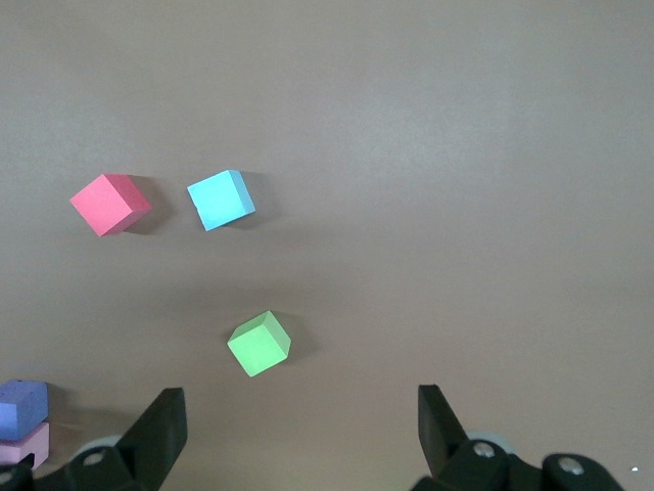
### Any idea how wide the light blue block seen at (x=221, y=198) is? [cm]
6.8 cm.

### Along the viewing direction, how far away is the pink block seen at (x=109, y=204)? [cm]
50.4 cm.

